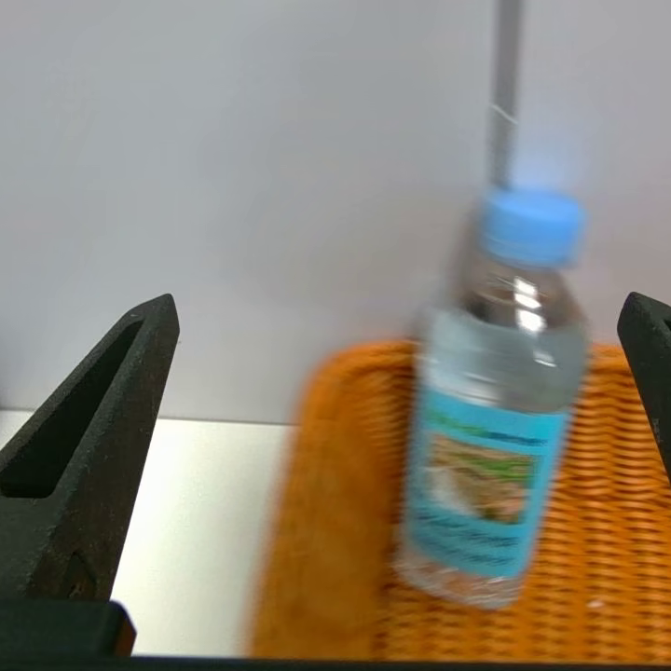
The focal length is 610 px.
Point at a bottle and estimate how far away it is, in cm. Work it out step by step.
Location: (502, 350)
Edges: (418, 372), (568, 415)
Span in pixels = sqrt((568 - 418)^2 + (415 - 372)^2) = 156 px
Physical span: about 5.8 cm
Distance from the camera = focal length * physical span / span in pixels = 610 * 5.8 / 156 = 22.7 cm
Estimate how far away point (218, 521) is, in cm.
34.9
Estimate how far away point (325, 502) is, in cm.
26.7
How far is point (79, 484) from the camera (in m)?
0.076
